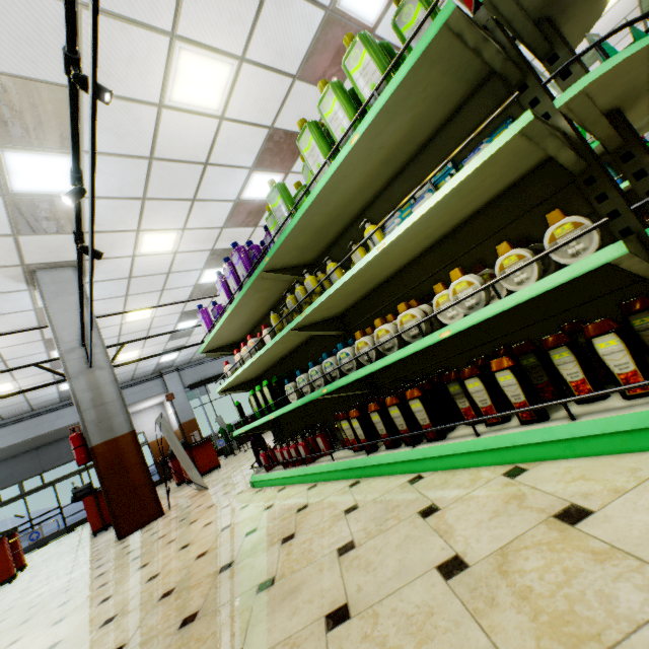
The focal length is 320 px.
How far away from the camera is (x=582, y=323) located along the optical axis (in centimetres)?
162

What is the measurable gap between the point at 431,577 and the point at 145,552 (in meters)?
3.73

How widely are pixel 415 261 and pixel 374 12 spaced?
4.33 m

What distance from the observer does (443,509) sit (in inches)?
59.2

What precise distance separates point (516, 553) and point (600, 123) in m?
1.68

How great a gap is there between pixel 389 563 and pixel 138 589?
7.46 ft

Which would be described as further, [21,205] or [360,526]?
[21,205]

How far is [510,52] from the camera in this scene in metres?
1.70

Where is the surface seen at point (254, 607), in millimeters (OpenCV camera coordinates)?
(-317, 1274, 1459)

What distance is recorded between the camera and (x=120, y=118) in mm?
4230

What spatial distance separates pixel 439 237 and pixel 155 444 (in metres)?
19.5

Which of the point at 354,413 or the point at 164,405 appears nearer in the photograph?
the point at 354,413

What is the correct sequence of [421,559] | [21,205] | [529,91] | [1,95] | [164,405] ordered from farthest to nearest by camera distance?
[164,405]
[21,205]
[1,95]
[529,91]
[421,559]

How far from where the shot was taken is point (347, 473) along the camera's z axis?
2621 millimetres

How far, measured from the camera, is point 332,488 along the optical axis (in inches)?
103

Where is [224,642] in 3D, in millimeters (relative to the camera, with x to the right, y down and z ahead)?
(-405, 1290, 1316)

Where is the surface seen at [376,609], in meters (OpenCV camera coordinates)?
(0.18, 0.96, 1.09)

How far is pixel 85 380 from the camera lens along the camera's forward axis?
18.9 feet

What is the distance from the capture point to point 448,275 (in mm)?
2246

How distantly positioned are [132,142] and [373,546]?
5.61 metres

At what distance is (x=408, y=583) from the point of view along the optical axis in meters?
1.14

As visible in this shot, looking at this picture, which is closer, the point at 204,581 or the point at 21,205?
the point at 204,581

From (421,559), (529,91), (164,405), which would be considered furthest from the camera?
(164,405)
